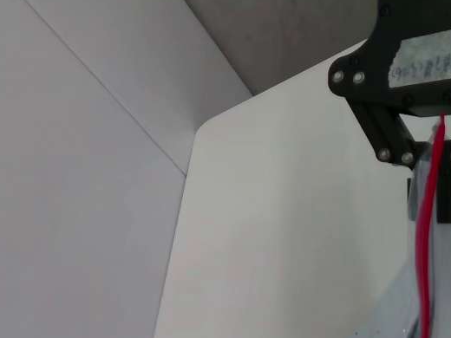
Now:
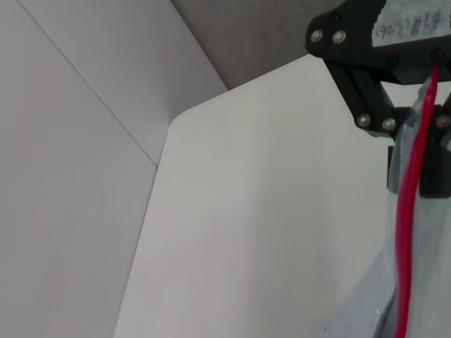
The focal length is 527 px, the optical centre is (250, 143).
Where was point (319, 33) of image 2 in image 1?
[340, 74]
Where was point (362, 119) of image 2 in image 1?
[383, 153]
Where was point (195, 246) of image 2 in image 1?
[226, 253]
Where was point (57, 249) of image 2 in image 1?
[97, 261]
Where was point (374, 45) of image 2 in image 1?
[390, 86]
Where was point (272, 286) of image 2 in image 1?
[303, 291]
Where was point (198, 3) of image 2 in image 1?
[217, 10]
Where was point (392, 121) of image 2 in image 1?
[410, 155]
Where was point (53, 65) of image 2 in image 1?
[83, 83]
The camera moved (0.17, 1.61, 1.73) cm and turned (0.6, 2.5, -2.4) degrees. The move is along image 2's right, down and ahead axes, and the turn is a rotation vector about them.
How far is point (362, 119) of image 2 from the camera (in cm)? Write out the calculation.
Same point in image 1: (383, 153)
Lens distortion: small
Corrected for the turn = (383, 153) rotated by (-0.6, -2.5, 2.4) degrees = (358, 163)
Shift in y = 163 - 119 = 44 px
Pixels from centre = 163 - 143 = 20 px
Depth = (focal length * move down - pixels from centre * move ahead) / shift = (527 * 1.61 - 20 * 1.73) / 44 = (848.47 - 34.6) / 44 = 813.87 / 44 = 18.5 cm
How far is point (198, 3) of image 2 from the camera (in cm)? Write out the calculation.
Same point in image 1: (217, 10)
Lens distortion: small
Corrected for the turn = (217, 10) rotated by (-0.6, -2.5, 2.4) degrees = (199, 14)
Shift in y = 14 - 3 = 11 px
Pixels from centre = 14 - 143 = -129 px
Depth = (focal length * move down - pixels from centre * move ahead) / shift = (527 * 1.61 - (-129) * 1.73) / 11 = (848.47 - (-223.17)) / 11 = 1071.64 / 11 = 97.4 cm
